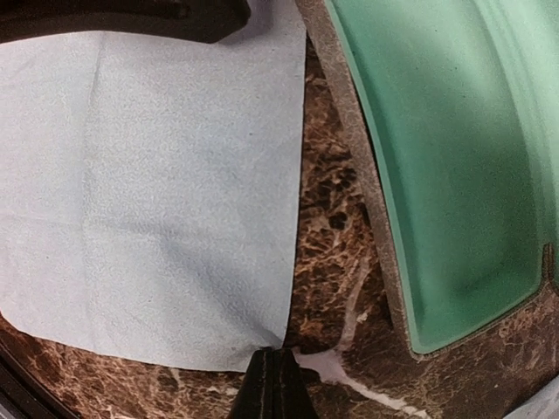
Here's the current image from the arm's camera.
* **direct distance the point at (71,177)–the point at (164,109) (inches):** 1.7
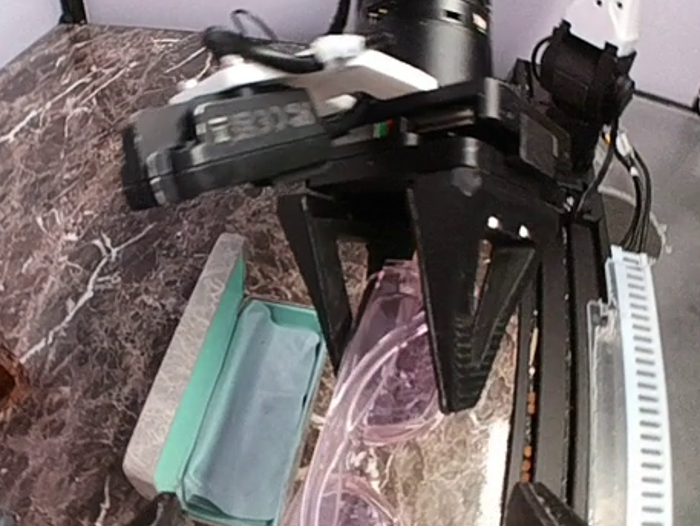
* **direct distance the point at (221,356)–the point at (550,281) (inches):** 10.6
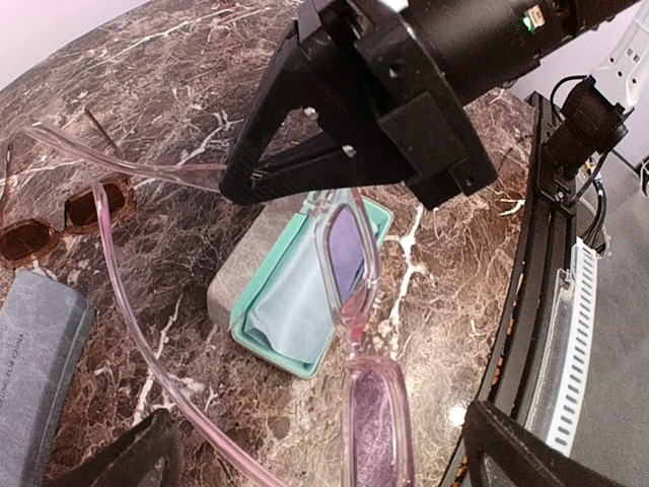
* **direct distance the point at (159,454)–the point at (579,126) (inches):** 19.4
